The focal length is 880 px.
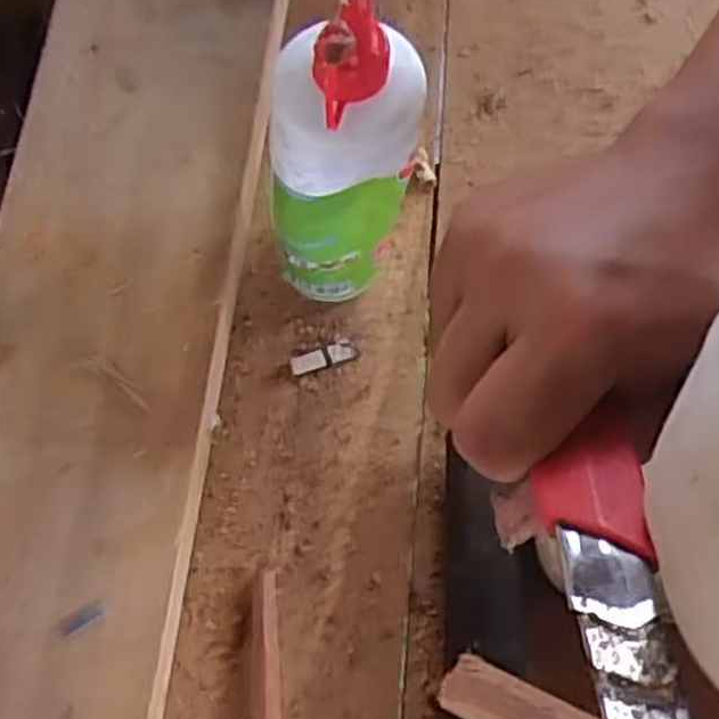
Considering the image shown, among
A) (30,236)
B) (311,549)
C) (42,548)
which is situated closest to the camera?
(42,548)

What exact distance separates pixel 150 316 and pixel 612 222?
26.0cm

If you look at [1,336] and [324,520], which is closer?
[1,336]

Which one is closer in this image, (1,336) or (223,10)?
(1,336)

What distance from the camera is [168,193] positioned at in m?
0.458

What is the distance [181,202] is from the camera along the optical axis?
0.457 meters

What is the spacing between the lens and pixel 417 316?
1.731 ft

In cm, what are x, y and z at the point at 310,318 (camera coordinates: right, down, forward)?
(-3.0, -2.5, 53.0)

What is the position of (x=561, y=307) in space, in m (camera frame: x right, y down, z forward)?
(0.051, -0.013, 0.225)

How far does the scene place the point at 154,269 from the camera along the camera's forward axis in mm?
444

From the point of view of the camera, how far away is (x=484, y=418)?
0.758 feet

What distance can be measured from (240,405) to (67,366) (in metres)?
0.116

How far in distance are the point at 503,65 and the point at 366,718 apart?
41.4 cm

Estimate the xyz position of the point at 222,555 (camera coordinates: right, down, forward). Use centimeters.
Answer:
(-7.6, 10.8, 48.5)

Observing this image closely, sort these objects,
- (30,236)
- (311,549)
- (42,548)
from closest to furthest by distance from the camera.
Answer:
(42,548)
(30,236)
(311,549)

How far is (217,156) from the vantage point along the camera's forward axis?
0.467 meters

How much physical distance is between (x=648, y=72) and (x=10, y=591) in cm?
49.9

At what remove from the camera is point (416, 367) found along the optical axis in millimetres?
524

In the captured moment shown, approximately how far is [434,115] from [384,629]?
33.7 centimetres

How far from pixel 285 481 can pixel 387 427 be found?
67 mm

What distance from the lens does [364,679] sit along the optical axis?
473 mm

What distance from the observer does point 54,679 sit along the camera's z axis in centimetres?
38.5
